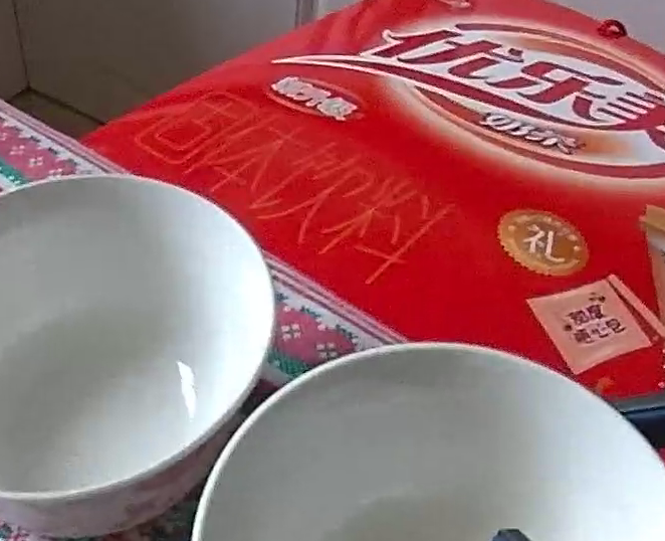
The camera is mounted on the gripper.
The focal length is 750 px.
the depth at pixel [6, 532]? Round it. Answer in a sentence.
The distance from the camera to pixel [6, 532] comes out to 19 centimeters.
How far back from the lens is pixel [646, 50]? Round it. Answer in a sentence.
Judging by eye, pixel [646, 50] is 46 centimeters from the camera.
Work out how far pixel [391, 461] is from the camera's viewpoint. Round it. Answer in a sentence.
Along the camera's viewing axis, pixel [391, 461] is 17 centimeters out.
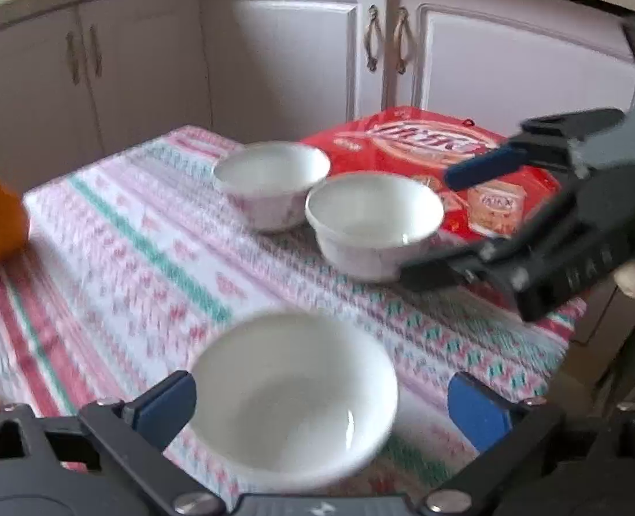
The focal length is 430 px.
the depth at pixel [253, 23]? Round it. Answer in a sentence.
The distance from the camera to pixel [253, 23] comes out to 98 centimeters.
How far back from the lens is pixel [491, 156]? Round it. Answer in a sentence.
Judging by eye, pixel [491, 156] is 24 centimeters from the camera.
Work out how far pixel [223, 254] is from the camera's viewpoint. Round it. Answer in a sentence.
Along the camera's viewing axis, pixel [223, 254] is 38 centimeters out.
